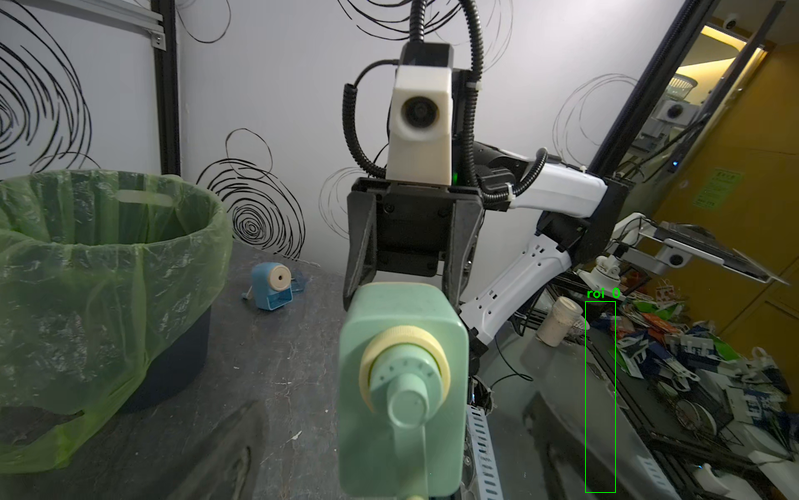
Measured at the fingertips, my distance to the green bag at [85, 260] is 0.312 metres.
